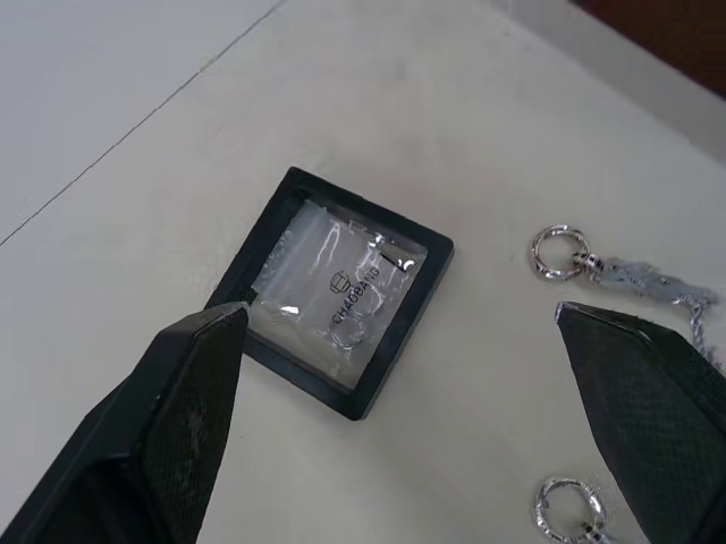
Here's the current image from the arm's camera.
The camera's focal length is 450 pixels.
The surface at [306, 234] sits 17.4 cm from the camera.
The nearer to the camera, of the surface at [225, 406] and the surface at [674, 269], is the surface at [225, 406].
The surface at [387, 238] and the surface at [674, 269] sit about 9.9 cm from each other.
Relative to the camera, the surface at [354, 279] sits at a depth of 16.8 cm.
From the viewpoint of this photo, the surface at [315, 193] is 16.7 cm away.
